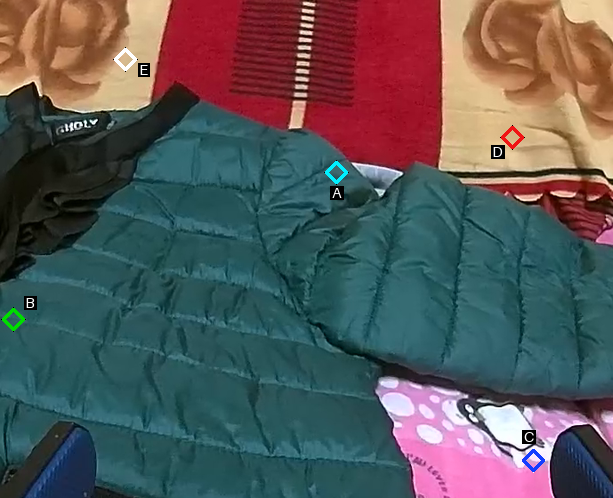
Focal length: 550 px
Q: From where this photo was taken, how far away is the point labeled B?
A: 9.0 in
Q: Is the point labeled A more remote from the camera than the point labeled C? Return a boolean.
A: true
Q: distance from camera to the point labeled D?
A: 19.2 in
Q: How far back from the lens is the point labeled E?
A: 19.5 in
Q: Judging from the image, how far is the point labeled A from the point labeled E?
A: 9.8 in
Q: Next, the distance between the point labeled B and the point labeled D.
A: 17.4 in
